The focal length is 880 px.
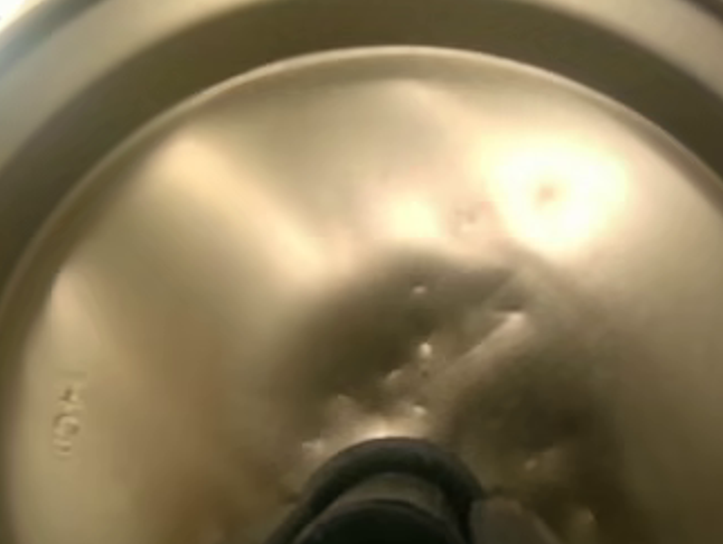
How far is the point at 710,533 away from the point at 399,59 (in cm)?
9.8

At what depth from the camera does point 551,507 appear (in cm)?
14.5

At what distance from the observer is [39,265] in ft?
0.522

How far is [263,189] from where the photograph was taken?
0.501ft

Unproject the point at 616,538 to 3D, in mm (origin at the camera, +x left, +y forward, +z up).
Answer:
(-44, 143, -46)

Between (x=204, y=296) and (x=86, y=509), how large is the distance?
0.042m

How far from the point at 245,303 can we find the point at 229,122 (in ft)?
0.102

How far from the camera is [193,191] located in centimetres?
15.5

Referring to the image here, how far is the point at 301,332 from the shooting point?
15.0 centimetres

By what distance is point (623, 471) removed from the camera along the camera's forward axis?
14.3cm

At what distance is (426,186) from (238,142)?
0.033 meters

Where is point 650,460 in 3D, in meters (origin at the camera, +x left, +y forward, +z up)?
(-0.049, 0.142, -0.032)

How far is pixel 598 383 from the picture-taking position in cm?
14.4

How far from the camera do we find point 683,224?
14.4cm

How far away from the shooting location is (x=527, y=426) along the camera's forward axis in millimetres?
145

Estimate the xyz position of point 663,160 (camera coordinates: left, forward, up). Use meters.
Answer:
(-0.052, 0.146, 0.019)
